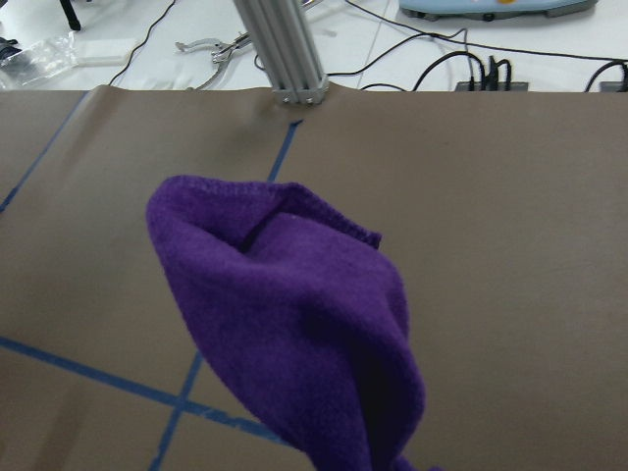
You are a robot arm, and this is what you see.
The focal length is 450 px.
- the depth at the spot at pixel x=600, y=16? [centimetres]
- 64.9 centimetres.
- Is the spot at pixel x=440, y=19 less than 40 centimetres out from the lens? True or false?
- False.
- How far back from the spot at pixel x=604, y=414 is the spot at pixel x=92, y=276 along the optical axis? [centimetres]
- 20.7 centimetres.
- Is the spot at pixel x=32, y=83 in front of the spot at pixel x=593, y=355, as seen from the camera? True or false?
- False.
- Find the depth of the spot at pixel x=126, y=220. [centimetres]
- 55.8 centimetres.
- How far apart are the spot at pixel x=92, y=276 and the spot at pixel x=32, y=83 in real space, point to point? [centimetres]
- 74.7 centimetres.
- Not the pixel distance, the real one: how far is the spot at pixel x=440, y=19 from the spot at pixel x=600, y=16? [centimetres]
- 23.0 centimetres.
